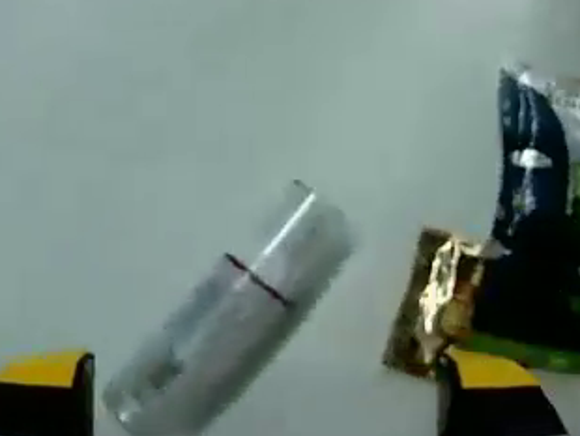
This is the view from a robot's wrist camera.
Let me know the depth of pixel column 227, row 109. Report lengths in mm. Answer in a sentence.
The z-distance from the camera to pixel column 227, row 109 is 211 millimetres.
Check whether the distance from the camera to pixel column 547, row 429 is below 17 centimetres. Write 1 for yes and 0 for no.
1
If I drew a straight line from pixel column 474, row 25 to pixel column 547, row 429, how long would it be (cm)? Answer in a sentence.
Between pixel column 474, row 25 and pixel column 547, row 429, the distance is 22 centimetres.
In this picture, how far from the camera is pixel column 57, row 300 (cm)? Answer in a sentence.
Seen from the camera, pixel column 57, row 300 lies at a depth of 18 centimetres.
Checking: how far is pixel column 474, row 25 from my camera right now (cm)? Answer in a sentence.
The depth of pixel column 474, row 25 is 21 centimetres.
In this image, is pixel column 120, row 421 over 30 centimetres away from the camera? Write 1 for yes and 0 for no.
0
